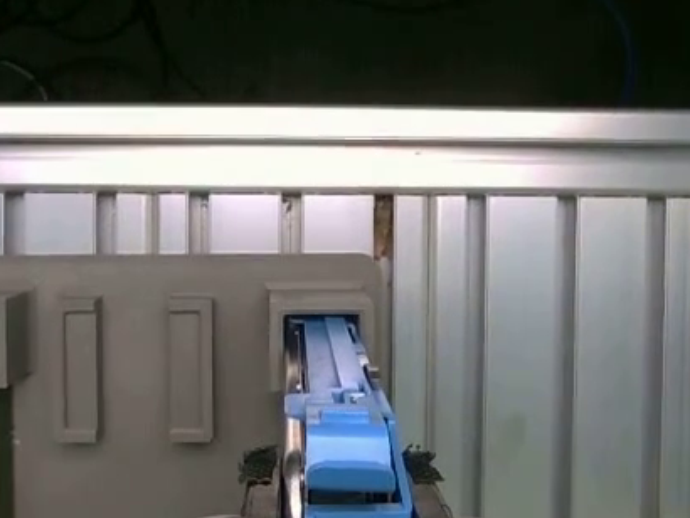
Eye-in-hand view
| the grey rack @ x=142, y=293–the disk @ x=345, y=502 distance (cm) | 17 |
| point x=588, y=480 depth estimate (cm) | 31 |
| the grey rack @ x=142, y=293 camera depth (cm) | 27 |
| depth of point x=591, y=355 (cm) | 30 |
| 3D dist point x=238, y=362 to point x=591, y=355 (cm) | 15 |
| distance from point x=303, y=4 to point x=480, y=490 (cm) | 95 |
